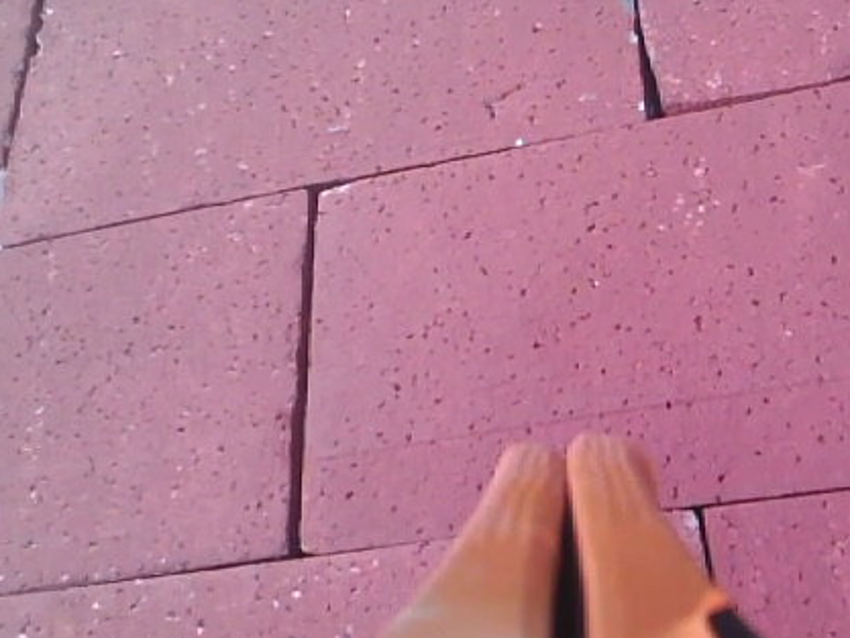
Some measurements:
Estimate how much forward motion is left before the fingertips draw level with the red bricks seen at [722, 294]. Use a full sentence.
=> For the fingertips to be even with the red bricks seen at [722, 294], the arm must advance 16.1cm.
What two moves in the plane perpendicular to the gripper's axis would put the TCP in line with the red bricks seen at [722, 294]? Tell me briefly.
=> Go 4.4cm to the right and 4.1cm down.
